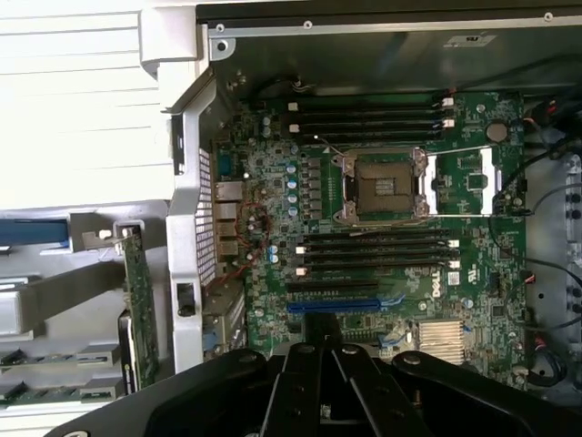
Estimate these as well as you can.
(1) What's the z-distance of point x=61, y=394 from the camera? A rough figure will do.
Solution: 36 centimeters
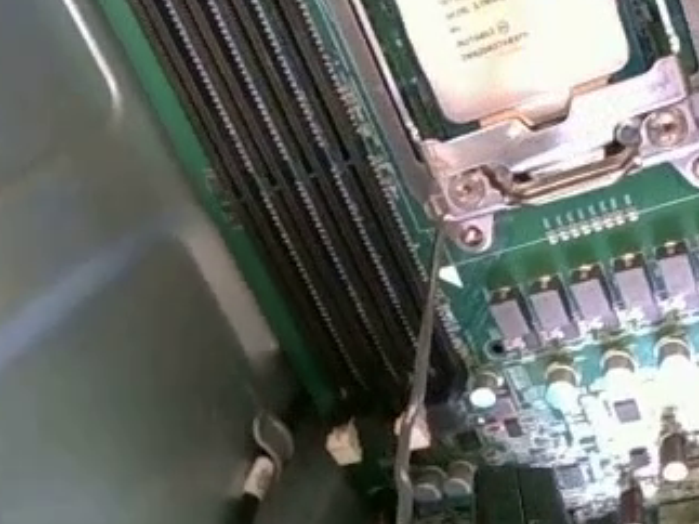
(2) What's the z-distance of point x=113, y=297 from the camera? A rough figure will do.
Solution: 19 centimeters
